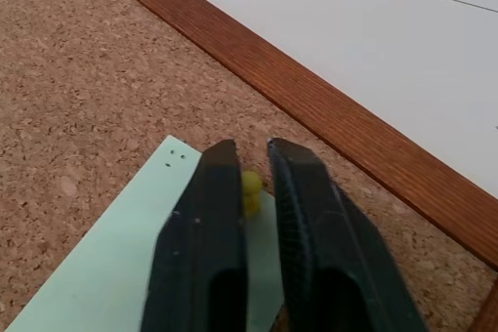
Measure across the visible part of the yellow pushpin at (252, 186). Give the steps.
Real span ≈ 1.2 cm
Edges: (251, 170), (255, 216)
Span in the image = √((255 - 251)² + (216 - 170)²) = 46 px
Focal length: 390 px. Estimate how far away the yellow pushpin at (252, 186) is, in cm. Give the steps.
Depth = focal length · real span / span in the image = 390 · 1.2 / 46 = 10.2 cm
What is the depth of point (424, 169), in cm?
10.6
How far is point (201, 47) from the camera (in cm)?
13.3
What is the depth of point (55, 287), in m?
0.090
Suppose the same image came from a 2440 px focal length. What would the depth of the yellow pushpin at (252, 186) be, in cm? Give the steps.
Depth = focal length · real span / span in the image = 2440 · 1.2 / 46 = 63.7 cm
